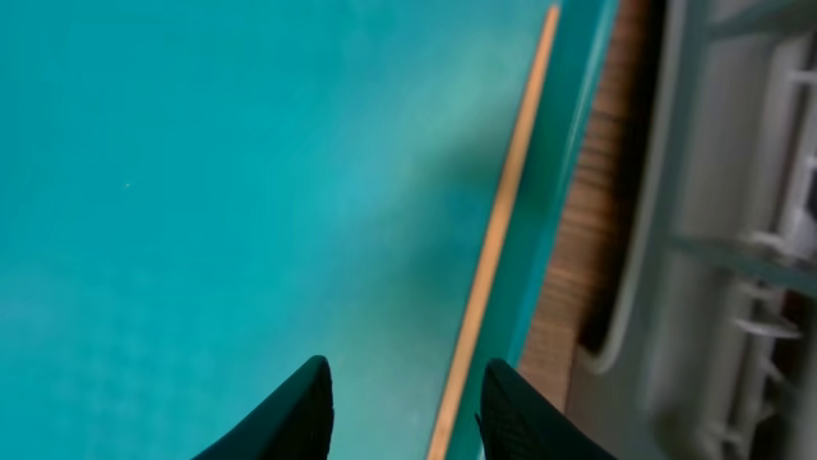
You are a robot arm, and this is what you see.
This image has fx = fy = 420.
**left or right of the gripper, the thin wooden stick?**
Right.

**How far ahead of your fingertips is the thin wooden stick, counting only the way the gripper faces?**
Approximately 3.3 in.

